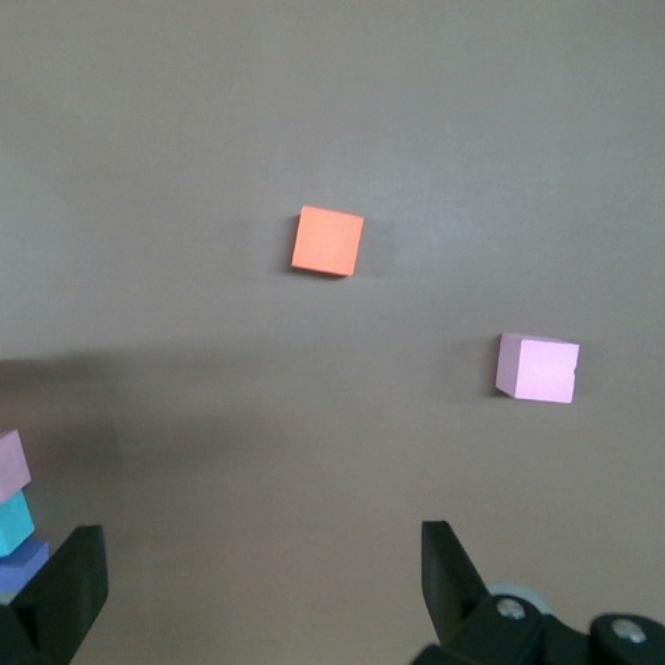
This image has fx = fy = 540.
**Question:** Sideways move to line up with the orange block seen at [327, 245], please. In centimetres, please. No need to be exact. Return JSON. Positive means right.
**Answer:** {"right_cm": 4}

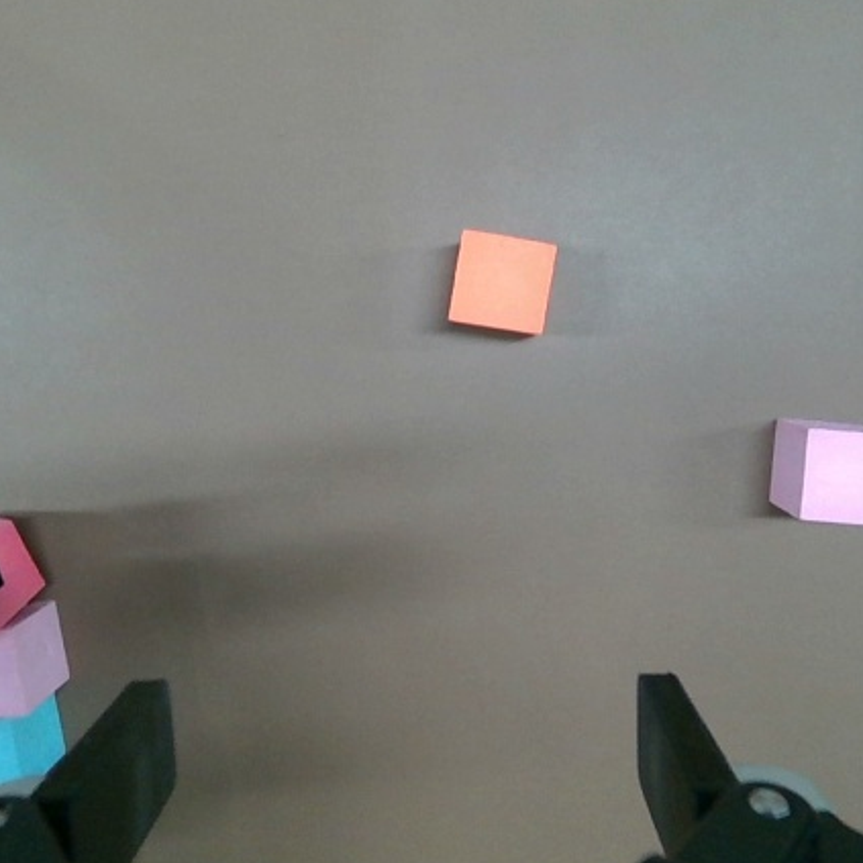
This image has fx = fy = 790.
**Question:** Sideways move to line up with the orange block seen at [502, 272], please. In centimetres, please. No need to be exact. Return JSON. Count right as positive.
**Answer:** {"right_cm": 4}

